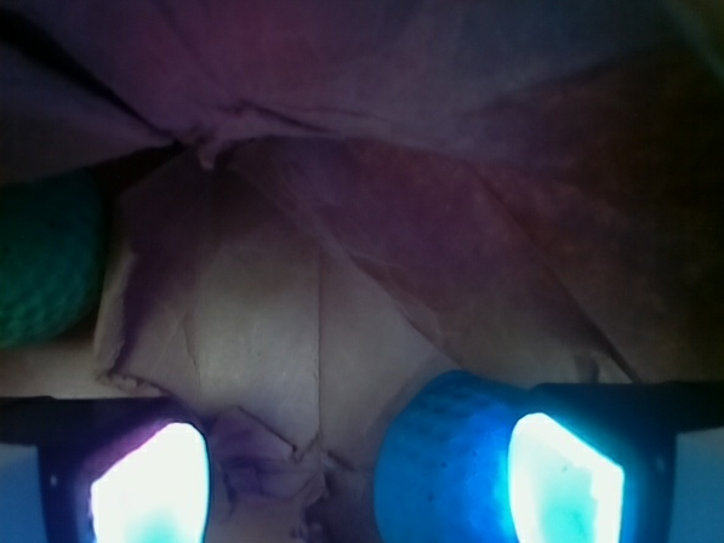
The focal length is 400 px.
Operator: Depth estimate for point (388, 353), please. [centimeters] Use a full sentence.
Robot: Point (388, 353) appears at a camera distance of 10.7 centimeters.
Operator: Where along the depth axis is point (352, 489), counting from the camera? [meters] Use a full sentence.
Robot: From the viewpoint of this photo, point (352, 489) is 0.097 meters away.
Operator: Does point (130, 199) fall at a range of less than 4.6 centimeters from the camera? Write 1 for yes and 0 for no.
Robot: 0
